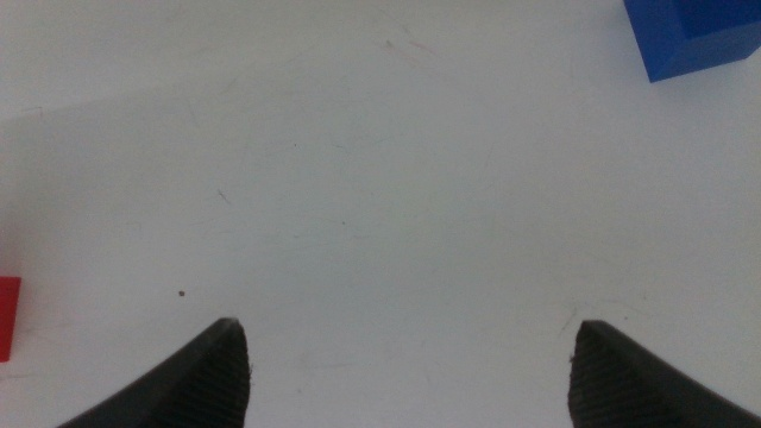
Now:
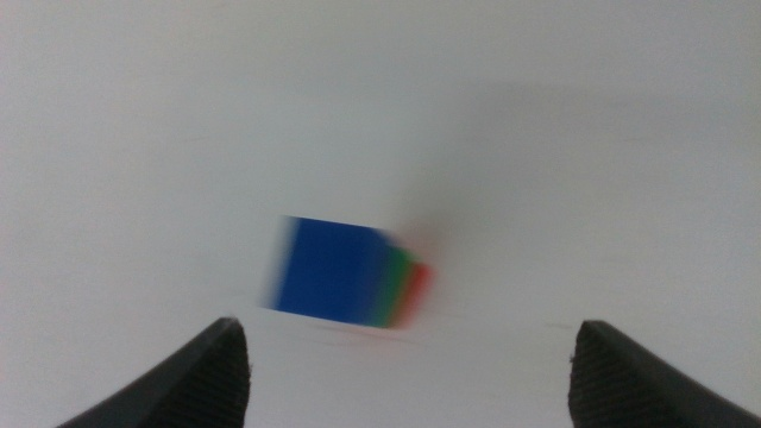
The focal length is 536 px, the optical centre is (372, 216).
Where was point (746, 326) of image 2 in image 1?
[376, 215]
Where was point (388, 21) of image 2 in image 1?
out of view
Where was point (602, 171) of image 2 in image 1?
[196, 91]
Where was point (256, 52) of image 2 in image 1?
out of view
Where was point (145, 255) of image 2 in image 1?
out of view
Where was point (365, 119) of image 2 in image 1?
out of view
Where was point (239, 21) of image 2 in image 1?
out of view
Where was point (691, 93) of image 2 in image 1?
out of view
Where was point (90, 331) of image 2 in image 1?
out of view
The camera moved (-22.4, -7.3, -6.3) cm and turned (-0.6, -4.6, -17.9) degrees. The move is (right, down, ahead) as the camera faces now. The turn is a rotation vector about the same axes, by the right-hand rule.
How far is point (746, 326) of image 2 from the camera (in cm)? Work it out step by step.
Same point in image 1: (376, 215)
Lens distortion: small
Corrected for the turn = (376, 215) rotated by (0.6, 4.6, 17.9) degrees = (419, 217)
Shift in x = 419 - 746 = -327 px
Pixels from centre = 419 - 372 = 47 px
Depth = (focal length * move right - pixels from centre * move ahead) / shift = (536 * (-22.4) - 47 * (-6.3)) / (-327) = (-12006.4 - (-296.1)) / (-327) = -11710.3 / (-327) = 35.8 cm
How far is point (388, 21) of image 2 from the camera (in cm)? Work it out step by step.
Same point in image 1: out of view, so can't triangulate
Depth ≈ 46.1 cm
